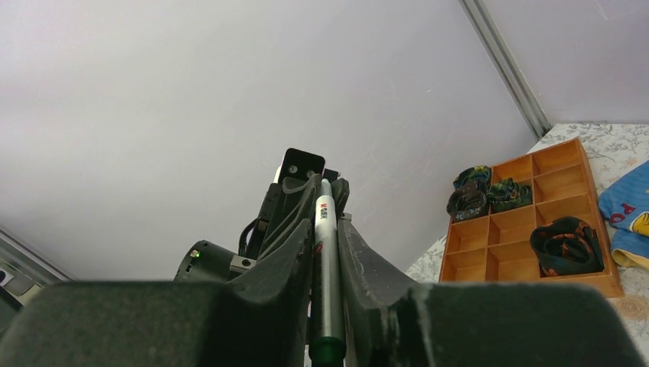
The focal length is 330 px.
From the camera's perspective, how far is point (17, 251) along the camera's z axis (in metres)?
0.596

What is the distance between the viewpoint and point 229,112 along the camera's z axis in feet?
2.175

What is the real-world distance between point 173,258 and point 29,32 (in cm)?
47.0

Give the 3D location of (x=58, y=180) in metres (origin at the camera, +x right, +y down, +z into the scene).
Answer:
(-0.500, -0.012, 0.608)

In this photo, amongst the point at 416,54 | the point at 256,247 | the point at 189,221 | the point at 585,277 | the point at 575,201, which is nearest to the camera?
the point at 256,247

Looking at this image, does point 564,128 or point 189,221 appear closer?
point 189,221

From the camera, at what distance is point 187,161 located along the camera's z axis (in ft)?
2.165

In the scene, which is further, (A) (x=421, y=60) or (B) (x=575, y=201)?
(A) (x=421, y=60)

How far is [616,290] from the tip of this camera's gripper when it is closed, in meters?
0.508

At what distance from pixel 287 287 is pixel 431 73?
2.575 feet

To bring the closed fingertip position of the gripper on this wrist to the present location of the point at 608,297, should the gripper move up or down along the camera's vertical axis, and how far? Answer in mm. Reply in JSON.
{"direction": "down", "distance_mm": 135}

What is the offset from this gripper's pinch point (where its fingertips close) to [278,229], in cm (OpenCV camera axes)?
(-3.5, 1.3, 9.6)

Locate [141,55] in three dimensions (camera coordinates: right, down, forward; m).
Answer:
(-0.344, -0.244, 0.606)

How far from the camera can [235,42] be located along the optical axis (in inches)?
25.29

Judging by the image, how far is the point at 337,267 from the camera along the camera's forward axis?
0.376ft

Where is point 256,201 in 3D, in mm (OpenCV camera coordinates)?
(-153, 30, 709)

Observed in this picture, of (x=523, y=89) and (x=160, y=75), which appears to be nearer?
(x=160, y=75)

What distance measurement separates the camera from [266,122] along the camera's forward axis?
686mm

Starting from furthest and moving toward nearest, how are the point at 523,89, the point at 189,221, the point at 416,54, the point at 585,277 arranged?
the point at 523,89 > the point at 416,54 > the point at 189,221 > the point at 585,277

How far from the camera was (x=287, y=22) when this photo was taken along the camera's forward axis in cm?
66.0

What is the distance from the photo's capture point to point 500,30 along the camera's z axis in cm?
74.8

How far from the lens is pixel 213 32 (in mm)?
629

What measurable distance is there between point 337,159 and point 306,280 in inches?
25.50

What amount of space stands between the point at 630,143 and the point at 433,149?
0.367m

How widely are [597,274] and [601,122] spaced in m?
0.445

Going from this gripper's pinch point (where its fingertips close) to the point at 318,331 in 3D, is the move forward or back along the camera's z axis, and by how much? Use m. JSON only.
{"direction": "back", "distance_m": 0.057}

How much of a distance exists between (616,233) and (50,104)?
3.147 ft
